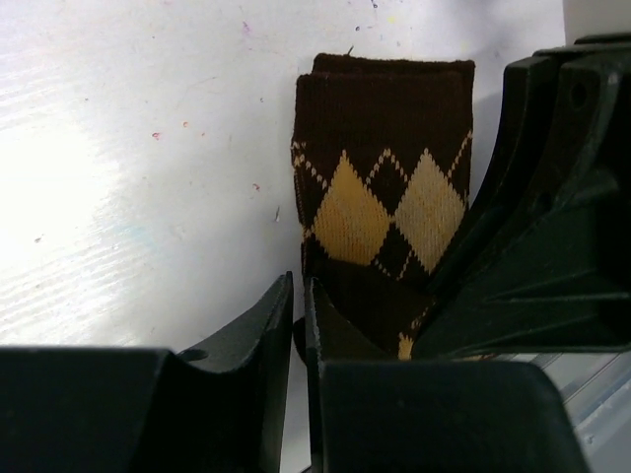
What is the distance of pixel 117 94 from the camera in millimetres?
143

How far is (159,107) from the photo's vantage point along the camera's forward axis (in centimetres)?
14.8

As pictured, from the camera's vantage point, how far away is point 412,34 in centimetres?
18.6

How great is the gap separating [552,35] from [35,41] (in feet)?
0.830

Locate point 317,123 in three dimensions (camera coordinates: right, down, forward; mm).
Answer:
(2, -46, 152)

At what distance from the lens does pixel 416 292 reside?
16.1cm

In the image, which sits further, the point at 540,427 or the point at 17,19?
the point at 17,19

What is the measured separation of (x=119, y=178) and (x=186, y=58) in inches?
2.13

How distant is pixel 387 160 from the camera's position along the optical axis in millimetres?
157

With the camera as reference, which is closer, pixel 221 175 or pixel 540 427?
pixel 540 427

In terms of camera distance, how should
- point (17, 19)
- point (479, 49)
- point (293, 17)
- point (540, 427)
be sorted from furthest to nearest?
1. point (479, 49)
2. point (293, 17)
3. point (17, 19)
4. point (540, 427)

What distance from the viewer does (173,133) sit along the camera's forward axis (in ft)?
0.493

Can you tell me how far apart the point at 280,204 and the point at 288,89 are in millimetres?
50

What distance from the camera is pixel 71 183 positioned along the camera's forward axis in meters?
0.139

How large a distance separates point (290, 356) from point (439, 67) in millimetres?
140

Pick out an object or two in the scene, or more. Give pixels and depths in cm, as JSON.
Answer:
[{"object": "socks", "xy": [385, 197], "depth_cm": 16.0}]

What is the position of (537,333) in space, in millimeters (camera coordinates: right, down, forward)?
(87, 37, 148)

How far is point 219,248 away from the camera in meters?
0.158
